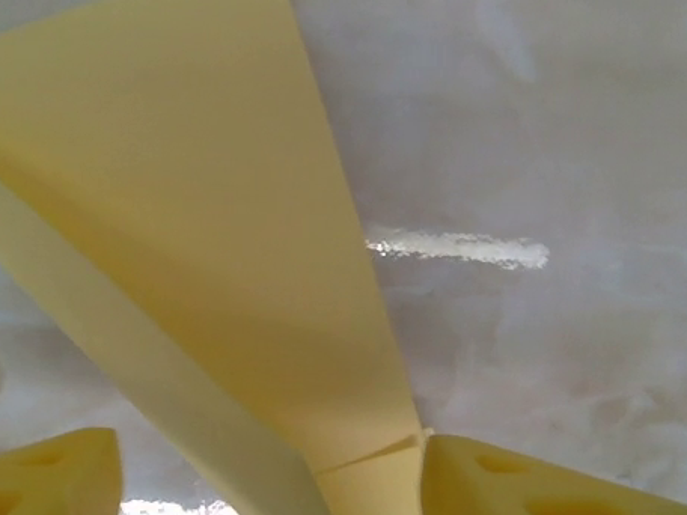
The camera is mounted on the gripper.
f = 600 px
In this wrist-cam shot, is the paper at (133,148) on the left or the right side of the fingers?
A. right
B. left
B
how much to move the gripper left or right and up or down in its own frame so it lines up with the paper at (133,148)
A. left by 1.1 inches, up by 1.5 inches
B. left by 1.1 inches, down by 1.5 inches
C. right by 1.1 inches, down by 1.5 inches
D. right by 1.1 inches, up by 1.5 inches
A
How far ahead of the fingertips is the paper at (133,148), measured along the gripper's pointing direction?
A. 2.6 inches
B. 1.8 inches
B
